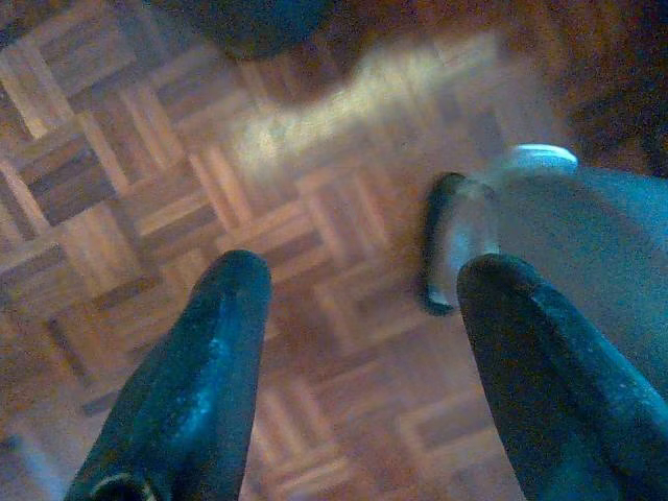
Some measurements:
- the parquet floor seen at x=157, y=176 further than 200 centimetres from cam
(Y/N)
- N
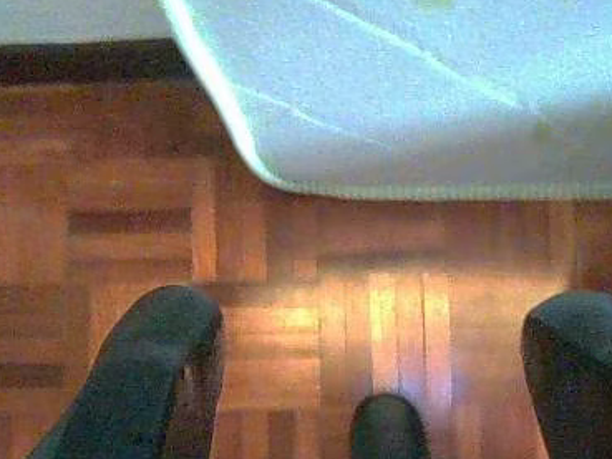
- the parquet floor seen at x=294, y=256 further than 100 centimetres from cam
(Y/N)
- N
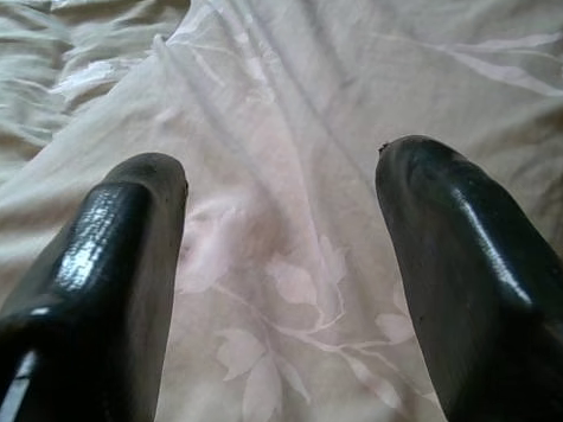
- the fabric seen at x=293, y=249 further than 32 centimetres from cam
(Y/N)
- N
